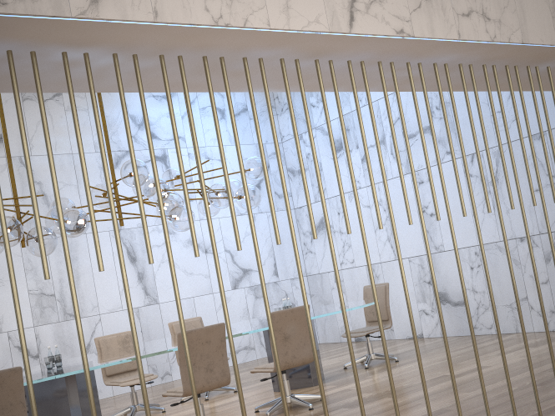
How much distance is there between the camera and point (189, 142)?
12.6 metres

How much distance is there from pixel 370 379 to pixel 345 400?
42.2 inches

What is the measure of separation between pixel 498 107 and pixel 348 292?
4.26m

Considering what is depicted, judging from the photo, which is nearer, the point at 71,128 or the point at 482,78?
the point at 482,78

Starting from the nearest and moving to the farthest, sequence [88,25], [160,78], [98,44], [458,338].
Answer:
[88,25], [98,44], [160,78], [458,338]

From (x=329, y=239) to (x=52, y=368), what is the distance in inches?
165

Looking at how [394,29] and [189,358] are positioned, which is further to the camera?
[394,29]

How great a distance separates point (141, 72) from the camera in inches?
155

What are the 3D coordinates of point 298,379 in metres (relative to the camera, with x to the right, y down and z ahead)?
(0.24, 1.99, 8.49)

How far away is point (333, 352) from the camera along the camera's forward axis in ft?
38.0

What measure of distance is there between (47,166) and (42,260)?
8.46 metres

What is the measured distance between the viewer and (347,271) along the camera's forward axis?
1255cm

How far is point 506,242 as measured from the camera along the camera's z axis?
4.79m

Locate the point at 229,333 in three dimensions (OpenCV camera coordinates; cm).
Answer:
(-23, 60, 351)

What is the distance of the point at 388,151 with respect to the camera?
11512 millimetres

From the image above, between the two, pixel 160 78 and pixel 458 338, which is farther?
pixel 458 338

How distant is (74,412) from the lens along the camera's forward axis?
6862 millimetres

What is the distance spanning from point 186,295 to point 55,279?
216cm

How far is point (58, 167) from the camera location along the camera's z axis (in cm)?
1121

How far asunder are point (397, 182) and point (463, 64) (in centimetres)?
638

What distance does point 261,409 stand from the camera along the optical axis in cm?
754

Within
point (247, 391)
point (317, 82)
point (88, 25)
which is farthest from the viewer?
point (247, 391)

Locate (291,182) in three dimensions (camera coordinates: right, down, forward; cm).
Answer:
(26, -46, 1359)
